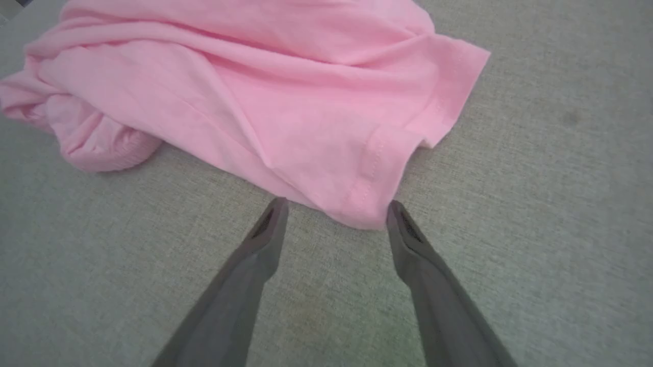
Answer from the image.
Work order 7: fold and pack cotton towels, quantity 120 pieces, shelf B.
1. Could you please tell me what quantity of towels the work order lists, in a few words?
120 pieces
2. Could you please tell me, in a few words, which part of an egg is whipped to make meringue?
The egg white
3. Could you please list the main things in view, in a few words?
Pink cloth, greyish surface, two dark gripper fingers
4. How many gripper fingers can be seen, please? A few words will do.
Two gripper fingers
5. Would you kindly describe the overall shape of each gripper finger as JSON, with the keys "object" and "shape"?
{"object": "gripper finger", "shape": "long and narrow, tapering towards the tip"}
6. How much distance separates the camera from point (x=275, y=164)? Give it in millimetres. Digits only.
127
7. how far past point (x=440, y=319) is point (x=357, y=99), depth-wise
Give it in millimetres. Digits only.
76
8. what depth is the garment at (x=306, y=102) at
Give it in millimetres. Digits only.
136
